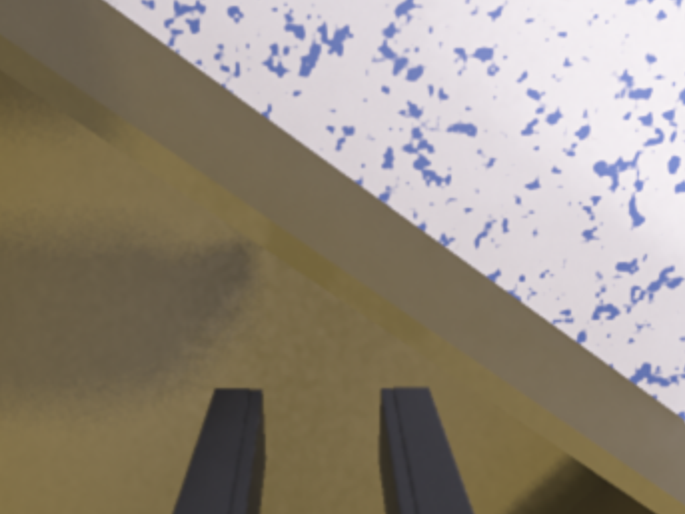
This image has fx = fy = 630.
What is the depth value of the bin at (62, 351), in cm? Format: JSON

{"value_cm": 18.5}

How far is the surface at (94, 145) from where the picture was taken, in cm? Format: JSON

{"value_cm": 16.2}

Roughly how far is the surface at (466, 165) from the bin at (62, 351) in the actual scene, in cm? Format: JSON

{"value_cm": 12.9}

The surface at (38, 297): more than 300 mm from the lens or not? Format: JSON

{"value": false}

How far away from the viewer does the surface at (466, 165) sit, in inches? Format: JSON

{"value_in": 6.6}

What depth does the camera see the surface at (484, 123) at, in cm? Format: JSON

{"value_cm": 16.4}

